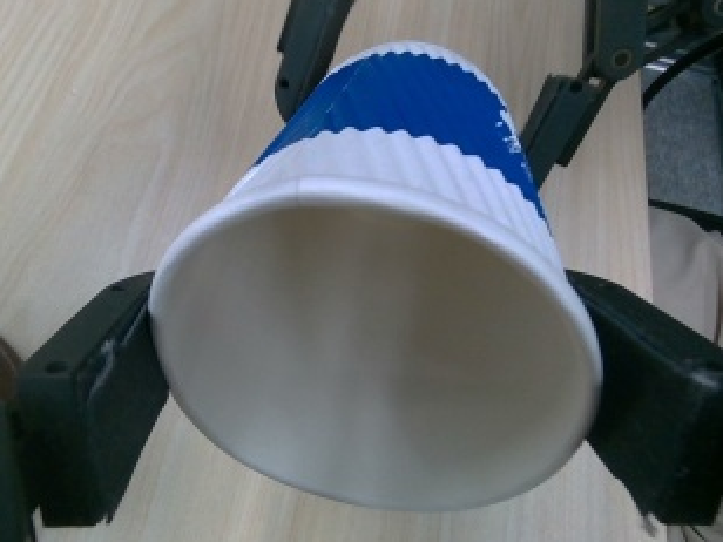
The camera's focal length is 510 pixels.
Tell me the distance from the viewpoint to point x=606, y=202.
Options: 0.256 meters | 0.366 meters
0.256 meters
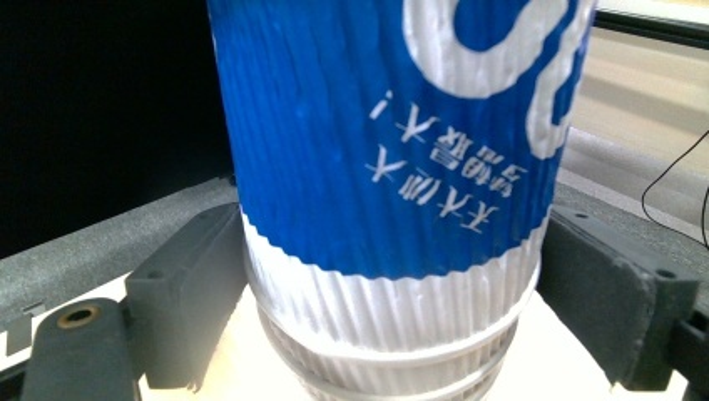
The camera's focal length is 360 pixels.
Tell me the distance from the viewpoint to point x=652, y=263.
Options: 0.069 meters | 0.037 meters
0.069 meters
